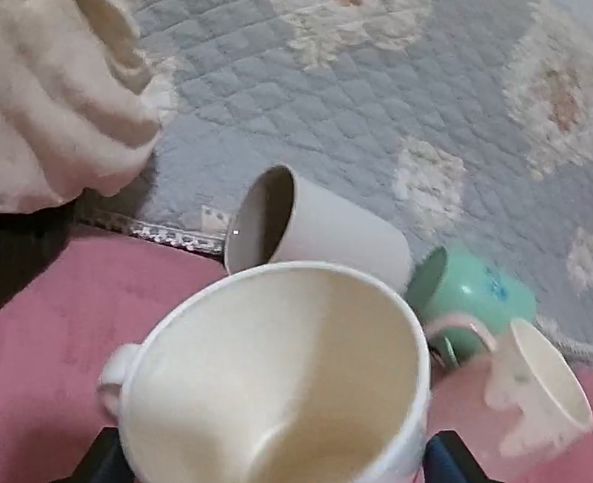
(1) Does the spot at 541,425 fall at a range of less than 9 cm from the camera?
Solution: no
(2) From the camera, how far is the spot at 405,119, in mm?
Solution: 413
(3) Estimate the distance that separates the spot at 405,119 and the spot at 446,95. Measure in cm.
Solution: 5.2
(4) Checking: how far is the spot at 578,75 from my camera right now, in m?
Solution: 0.437
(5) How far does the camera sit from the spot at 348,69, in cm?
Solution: 38.5
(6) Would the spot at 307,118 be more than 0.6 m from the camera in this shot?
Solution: no
